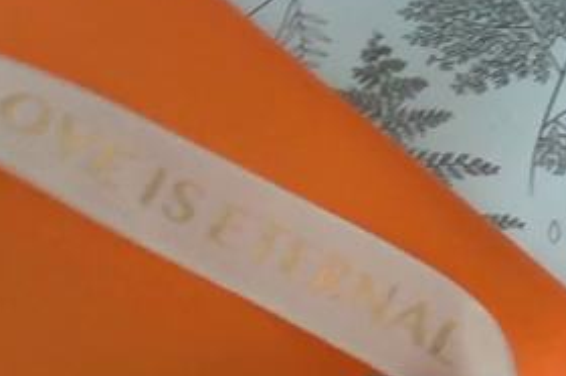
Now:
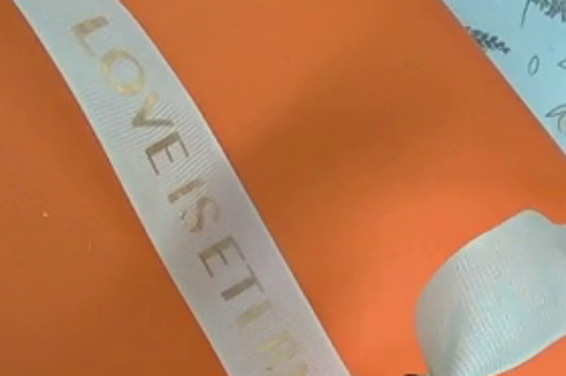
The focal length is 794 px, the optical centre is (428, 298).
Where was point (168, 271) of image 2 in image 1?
out of view
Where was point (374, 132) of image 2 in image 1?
out of view
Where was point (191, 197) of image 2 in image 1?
out of view
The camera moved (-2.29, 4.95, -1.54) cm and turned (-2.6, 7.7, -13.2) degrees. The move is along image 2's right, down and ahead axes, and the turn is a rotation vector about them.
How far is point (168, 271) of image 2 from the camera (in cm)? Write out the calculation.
Match in image 1: out of view, so can't triangulate
Depth by eye ≈ 18.4 cm
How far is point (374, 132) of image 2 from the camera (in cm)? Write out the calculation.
Match in image 1: out of view, so can't triangulate
Depth by eye ≈ 19.3 cm
